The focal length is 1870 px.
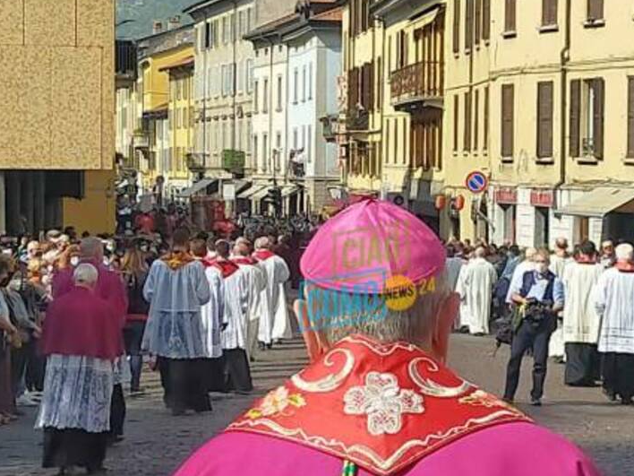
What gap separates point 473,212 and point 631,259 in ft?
92.4

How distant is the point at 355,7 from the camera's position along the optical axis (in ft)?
261

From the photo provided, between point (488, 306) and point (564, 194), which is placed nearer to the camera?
point (488, 306)

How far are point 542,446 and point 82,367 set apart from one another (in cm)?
1176

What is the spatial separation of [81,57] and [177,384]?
51.5ft

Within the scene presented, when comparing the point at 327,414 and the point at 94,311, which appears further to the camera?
the point at 94,311

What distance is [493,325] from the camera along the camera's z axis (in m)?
35.9

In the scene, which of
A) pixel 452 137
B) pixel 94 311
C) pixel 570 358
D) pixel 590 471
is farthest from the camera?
pixel 452 137

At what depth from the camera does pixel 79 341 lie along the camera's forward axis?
1473cm

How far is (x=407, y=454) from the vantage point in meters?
3.32

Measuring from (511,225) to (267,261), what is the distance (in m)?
19.1

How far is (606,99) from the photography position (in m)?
40.7

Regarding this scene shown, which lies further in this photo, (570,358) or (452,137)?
(452,137)

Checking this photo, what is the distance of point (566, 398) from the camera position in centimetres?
2208

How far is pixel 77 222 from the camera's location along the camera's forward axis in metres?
48.1

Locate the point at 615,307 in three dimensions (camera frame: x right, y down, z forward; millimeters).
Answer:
(3433, 802, 21418)

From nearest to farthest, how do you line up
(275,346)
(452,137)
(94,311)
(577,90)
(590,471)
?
1. (590,471)
2. (94,311)
3. (275,346)
4. (577,90)
5. (452,137)

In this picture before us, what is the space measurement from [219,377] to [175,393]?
86.4 inches

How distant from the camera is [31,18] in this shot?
34.6 m

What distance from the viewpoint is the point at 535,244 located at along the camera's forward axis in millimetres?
45035

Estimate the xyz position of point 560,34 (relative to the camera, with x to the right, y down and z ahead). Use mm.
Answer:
(5639, -4716, 43373)

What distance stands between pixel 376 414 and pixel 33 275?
19.5 m

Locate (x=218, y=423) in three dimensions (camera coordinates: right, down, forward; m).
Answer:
(-1.01, 1.90, 19.22)
